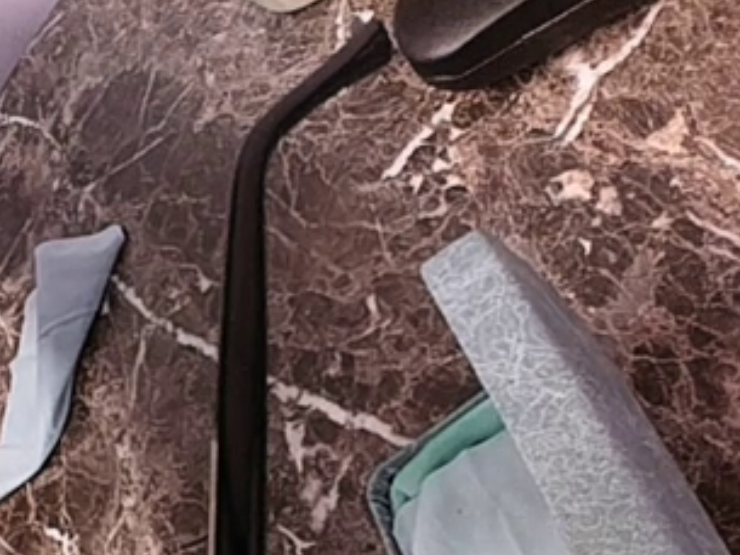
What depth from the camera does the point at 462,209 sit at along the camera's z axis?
11.39 inches

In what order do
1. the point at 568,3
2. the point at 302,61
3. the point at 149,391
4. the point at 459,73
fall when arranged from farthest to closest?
the point at 302,61 > the point at 149,391 > the point at 459,73 > the point at 568,3

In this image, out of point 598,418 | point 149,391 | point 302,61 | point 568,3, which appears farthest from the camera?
point 302,61

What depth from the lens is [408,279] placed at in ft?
0.96

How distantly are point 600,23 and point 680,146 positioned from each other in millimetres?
56

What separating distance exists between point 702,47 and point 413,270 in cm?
12.6

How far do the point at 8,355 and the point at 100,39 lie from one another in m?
0.22

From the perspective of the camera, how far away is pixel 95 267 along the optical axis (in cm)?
40.0

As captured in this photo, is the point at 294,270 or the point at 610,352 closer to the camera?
the point at 610,352

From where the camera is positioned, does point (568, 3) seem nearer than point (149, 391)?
Yes

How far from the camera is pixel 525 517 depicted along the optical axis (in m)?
0.23

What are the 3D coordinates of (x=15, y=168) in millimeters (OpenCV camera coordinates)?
(-238, -77, 525)

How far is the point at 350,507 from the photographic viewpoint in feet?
0.88

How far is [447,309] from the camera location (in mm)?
170

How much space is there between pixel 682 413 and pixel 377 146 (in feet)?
0.53

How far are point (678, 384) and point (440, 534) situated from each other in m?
0.08

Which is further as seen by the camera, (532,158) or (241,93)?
(241,93)

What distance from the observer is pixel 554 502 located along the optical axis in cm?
14.2

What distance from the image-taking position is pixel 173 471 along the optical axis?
0.32m

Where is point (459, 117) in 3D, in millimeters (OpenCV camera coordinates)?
(34, -59, 306)

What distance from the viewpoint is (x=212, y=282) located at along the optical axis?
0.35m

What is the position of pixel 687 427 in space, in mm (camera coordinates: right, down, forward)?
(88, 39, 215)

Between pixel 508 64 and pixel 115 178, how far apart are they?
0.800ft
